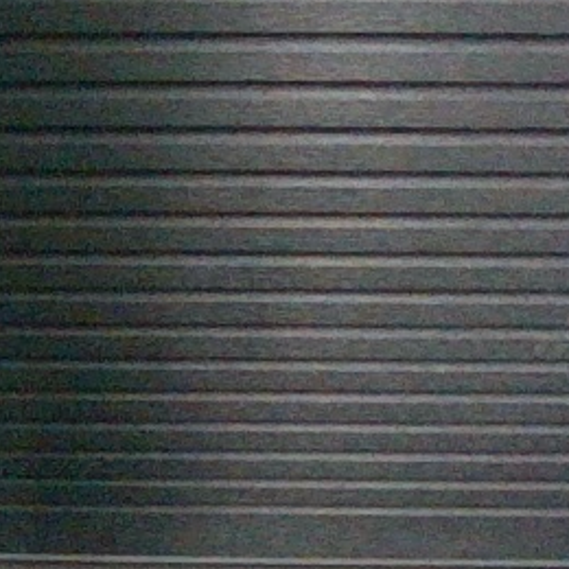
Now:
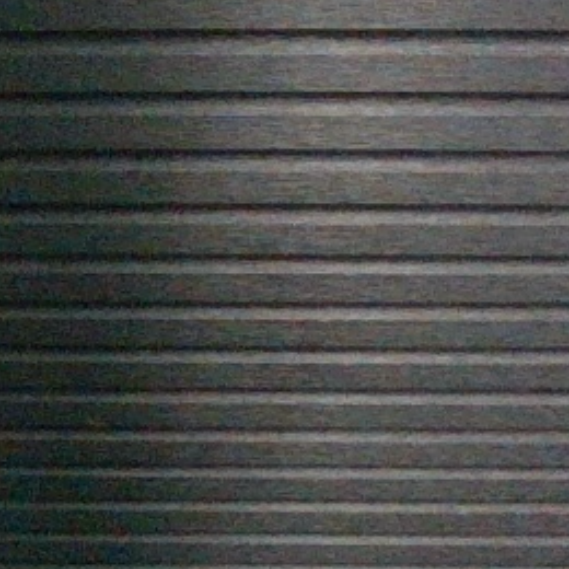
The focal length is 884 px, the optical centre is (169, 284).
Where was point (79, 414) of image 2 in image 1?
[95, 339]
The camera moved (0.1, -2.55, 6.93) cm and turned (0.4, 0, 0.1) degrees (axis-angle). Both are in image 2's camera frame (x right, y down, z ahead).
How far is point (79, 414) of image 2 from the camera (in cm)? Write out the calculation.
Same point in image 1: (95, 339)
Lens distortion: small
Without the rotation = (95, 339) rotated by (-0.4, 0, -0.1) degrees = (95, 345)
Shift in y = 345 − 414 = -69 px
Pixels from centre = 345 − 284 = 61 px
Depth = (focal length × move down − pixels from centre × move ahead) / shift = (884 × (-2.55) − 61 × 6.93) / (-69) = (-2254.2 − 422.73) / (-69) = -2676.93 / (-69) = 38.8 cm
